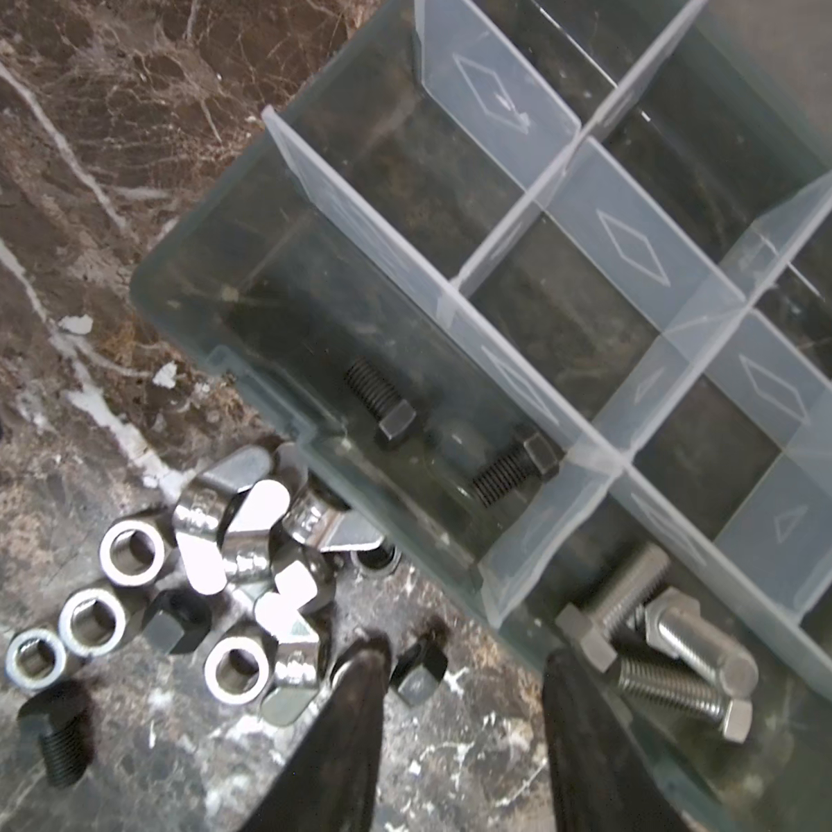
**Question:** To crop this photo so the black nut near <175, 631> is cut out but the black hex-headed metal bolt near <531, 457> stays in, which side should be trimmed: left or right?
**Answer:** left

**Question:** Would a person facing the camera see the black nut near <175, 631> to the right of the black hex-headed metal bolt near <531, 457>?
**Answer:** yes

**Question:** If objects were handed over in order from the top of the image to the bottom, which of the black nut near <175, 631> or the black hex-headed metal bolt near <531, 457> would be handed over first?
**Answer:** the black hex-headed metal bolt

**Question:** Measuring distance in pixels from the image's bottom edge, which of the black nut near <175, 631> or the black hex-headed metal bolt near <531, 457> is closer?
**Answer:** the black nut

